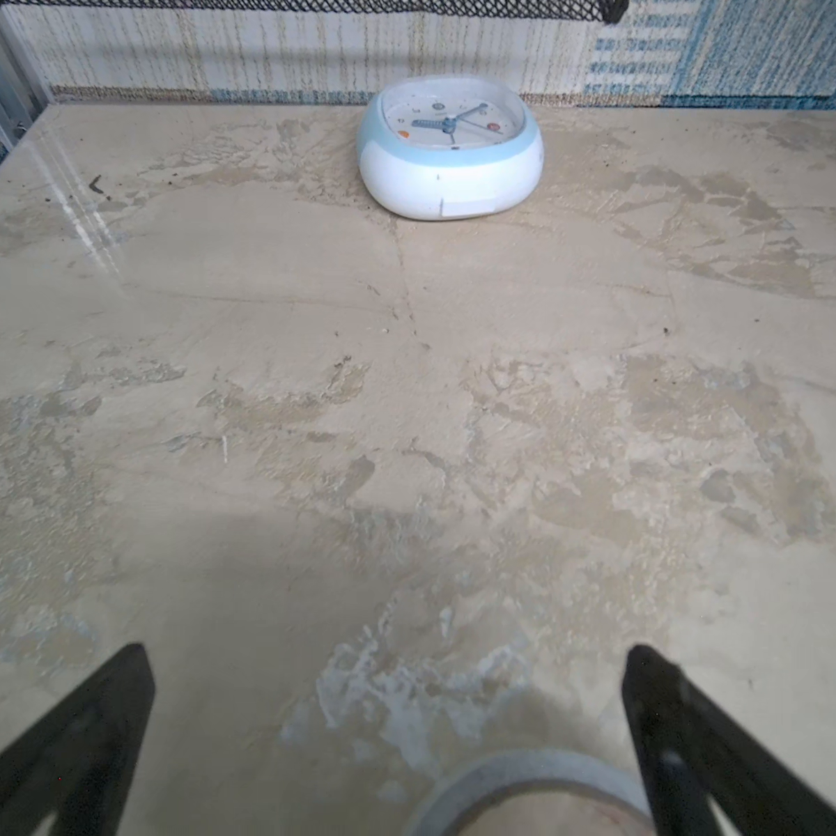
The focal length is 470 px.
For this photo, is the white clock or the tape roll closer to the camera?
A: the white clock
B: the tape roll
B
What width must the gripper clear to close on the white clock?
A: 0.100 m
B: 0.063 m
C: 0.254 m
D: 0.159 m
A
